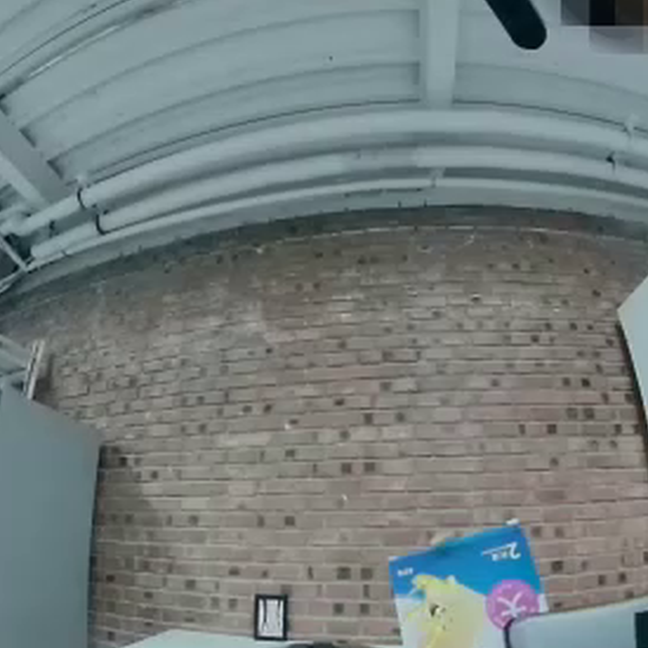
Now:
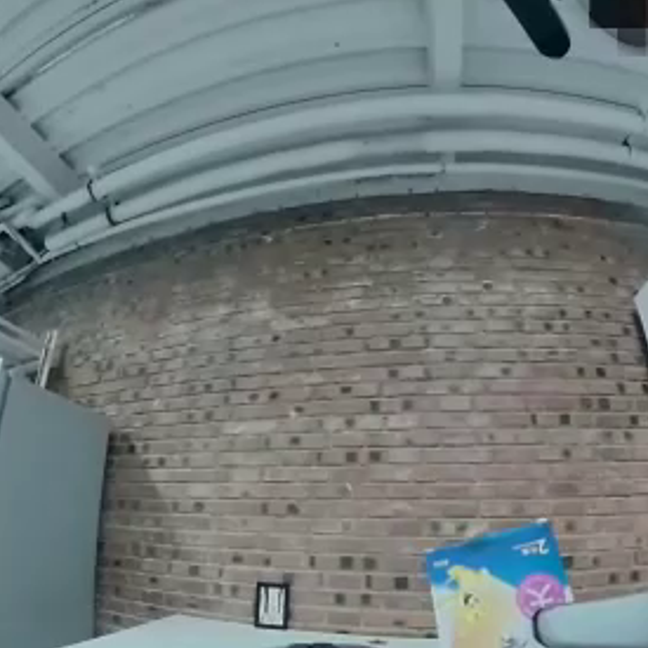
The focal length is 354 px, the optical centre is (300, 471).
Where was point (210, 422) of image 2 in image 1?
[204, 435]
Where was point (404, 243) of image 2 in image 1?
[394, 257]
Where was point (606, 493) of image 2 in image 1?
[593, 499]
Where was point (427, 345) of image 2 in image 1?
[418, 357]
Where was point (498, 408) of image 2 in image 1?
[488, 419]
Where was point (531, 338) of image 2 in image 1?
[518, 350]
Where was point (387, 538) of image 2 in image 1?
[383, 548]
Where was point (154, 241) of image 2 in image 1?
[143, 251]
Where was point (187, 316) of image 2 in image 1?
[177, 328]
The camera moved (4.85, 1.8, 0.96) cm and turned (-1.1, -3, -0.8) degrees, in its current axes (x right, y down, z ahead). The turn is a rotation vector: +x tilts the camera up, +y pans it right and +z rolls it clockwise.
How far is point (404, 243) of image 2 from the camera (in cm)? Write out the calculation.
Same point in image 1: (394, 257)
Lens distortion: too large to triangulate
Depth ~ 128.5 cm
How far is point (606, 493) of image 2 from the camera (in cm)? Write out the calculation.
Same point in image 1: (593, 499)
Lens distortion: too large to triangulate
Depth ~ 94.9 cm
